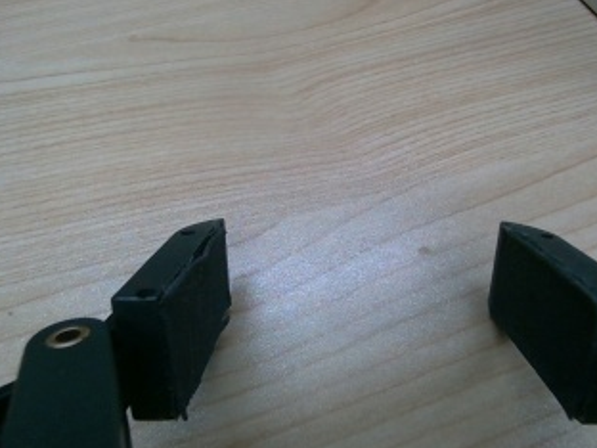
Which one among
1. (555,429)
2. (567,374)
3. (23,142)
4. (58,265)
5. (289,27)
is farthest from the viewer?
(289,27)

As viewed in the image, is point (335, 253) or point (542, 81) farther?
point (542, 81)

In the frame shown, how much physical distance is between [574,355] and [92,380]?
73 millimetres

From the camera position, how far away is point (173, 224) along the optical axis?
0.120 m

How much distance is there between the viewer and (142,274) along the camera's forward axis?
0.230ft

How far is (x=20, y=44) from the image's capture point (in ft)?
0.525

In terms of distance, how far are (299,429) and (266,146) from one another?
0.268ft

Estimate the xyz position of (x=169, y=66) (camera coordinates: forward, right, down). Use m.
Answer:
(0.152, -0.046, -0.057)

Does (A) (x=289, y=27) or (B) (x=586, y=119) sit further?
(A) (x=289, y=27)

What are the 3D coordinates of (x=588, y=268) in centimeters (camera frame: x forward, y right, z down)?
(6.7, 4.9, 0.8)

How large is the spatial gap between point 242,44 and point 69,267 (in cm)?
9.8

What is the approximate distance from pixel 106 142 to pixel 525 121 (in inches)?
5.39

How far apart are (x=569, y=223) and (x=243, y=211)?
0.308ft

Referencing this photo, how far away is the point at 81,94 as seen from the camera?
0.481 feet

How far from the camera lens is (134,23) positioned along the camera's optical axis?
16.5cm

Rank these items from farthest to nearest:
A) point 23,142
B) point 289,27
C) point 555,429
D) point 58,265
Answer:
point 289,27
point 23,142
point 58,265
point 555,429

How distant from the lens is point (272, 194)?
124 millimetres

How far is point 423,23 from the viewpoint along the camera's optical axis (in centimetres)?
16.0

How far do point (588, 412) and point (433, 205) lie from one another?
0.219 feet

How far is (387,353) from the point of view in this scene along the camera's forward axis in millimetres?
100

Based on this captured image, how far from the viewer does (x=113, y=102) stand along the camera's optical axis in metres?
0.144

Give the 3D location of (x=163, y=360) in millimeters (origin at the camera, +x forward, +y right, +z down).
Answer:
(66, -21, 22)

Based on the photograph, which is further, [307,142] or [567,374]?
[307,142]
